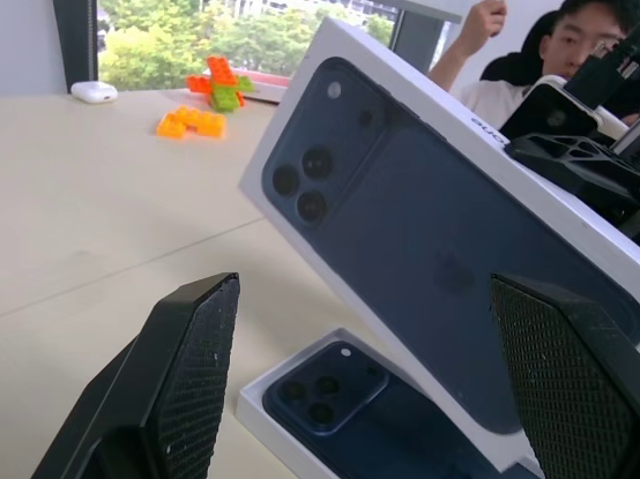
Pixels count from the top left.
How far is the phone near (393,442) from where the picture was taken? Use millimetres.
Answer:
about 232 millimetres
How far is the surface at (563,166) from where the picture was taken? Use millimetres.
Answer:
about 165 millimetres
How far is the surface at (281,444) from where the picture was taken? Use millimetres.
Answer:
about 226 millimetres
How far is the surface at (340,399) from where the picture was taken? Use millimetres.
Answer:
about 249 millimetres
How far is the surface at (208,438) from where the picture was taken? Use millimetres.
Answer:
about 78 millimetres
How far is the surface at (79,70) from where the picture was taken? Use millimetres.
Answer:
about 695 millimetres
